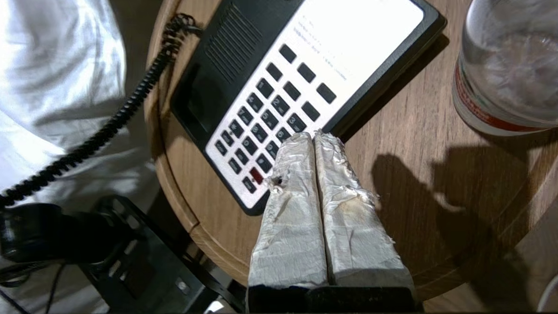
Assess if the spot at x=242, y=240 is at a larger distance from the camera than the spot at x=434, y=237. (yes/no)
Yes.

At what distance from the camera does the keys at x=266, y=121 appear? A rough figure will do.
24 centimeters.

Estimate the true distance between the spot at x=236, y=242 and the keys at x=266, y=121. A rough figure will do.
13 centimeters.

please estimate depth for the spot at x=236, y=242
A rough figure will do.
30 centimeters.

What's the 3D distance the spot at x=539, y=13 to the spot at x=463, y=279? A rough figure will do.
19 centimeters.

